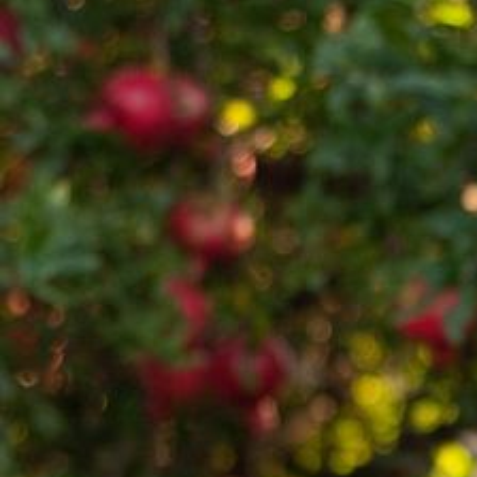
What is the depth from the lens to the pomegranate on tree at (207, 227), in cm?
491.5
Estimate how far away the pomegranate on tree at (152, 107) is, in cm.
481.1
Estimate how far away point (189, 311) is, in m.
4.807
